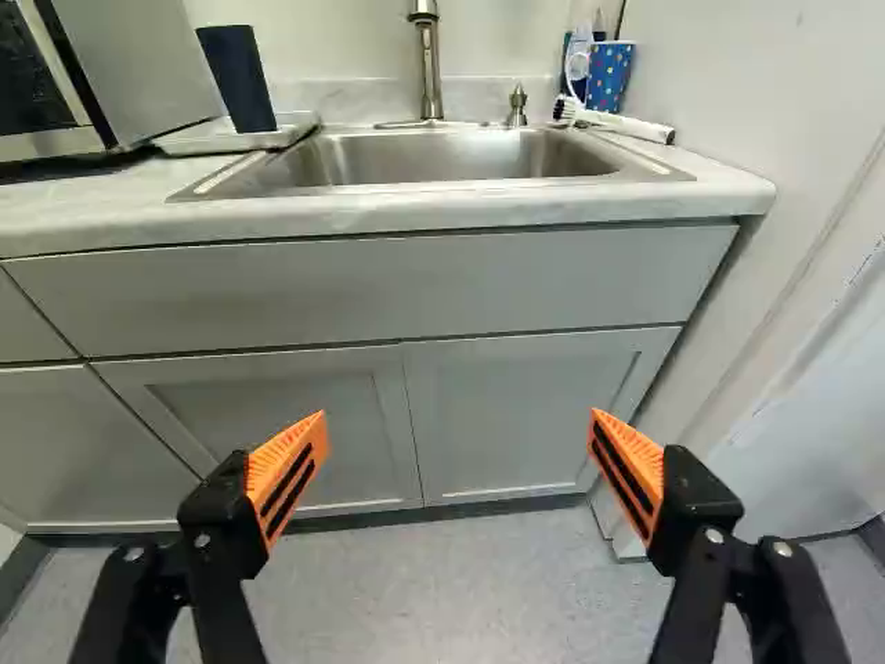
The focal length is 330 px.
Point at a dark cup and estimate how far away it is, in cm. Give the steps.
Location: (244, 79)
Edges: (218, 84), (262, 73)
Apparent size = sqrt((262 - 218)^2 + (84 - 73)^2) = 45 px
Physical size ≈ 7.4 cm
Depth = focal length * physical size / apparent size = 330 * 7.4 / 45 = 54.3 cm
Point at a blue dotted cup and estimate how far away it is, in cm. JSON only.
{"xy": [610, 58], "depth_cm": 63.8}
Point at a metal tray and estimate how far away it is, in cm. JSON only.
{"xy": [213, 137], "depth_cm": 54.4}
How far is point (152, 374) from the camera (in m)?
0.496
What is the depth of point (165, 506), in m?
0.779
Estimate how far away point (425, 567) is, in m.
0.832
